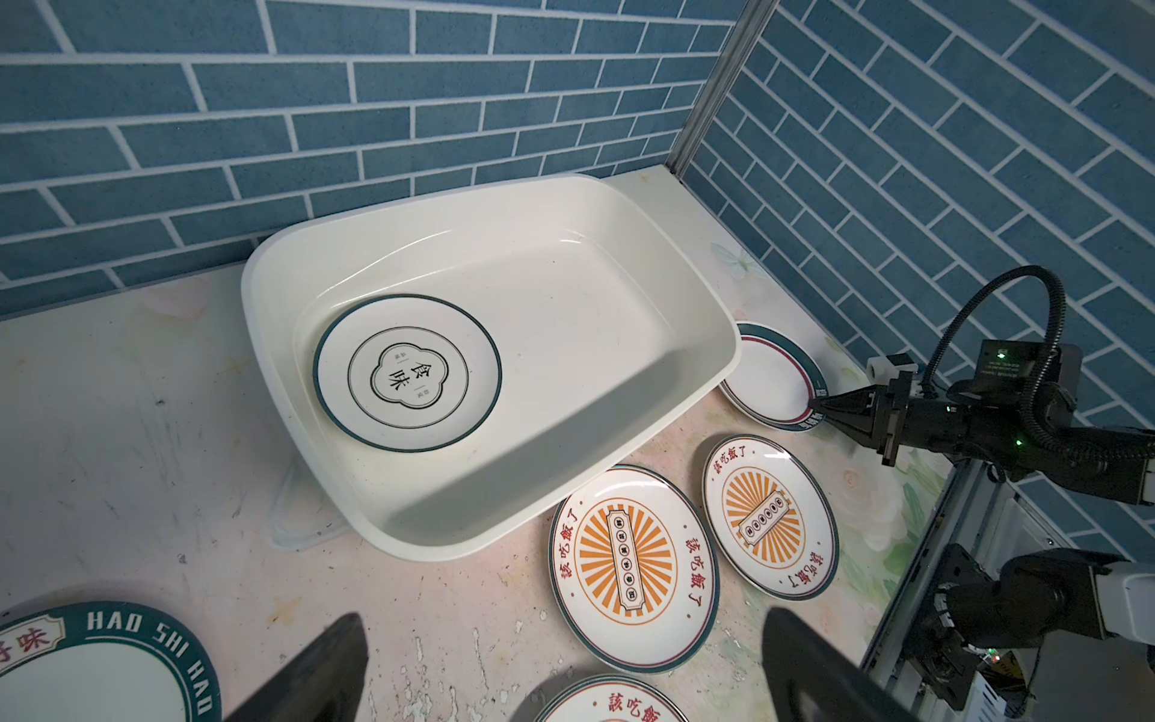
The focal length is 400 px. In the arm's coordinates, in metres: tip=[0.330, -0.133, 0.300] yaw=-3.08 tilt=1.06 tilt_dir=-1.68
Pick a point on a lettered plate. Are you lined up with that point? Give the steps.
Lettered plate: pixel (631, 552)
Where the gripper would land if it went straight down: (453, 663)
Offset right in the image ≈ 0.165 m
Offset up in the image ≈ 0.089 m
Image right, in the arm's axes = (cos(yaw), sin(yaw)) = (cos(-3.08), sin(-3.08)) = (-0.998, -0.062)
Image up, in the arm's axes = (-sin(yaw), cos(yaw)) = (0.062, -0.998)
Move = offset right × image right + offset up × image up = 0.165 × (-0.998, -0.062) + 0.089 × (0.062, -0.998) = (-0.159, -0.099) m
Goal = tip + move = (0.330, -0.133) + (-0.159, -0.099) = (0.171, -0.232) m
Length of the move = √((-0.159)² + (-0.099)²) = 0.187 m
Lined up (within 0.02 m)? 0.187 ≥ 0.02, so no
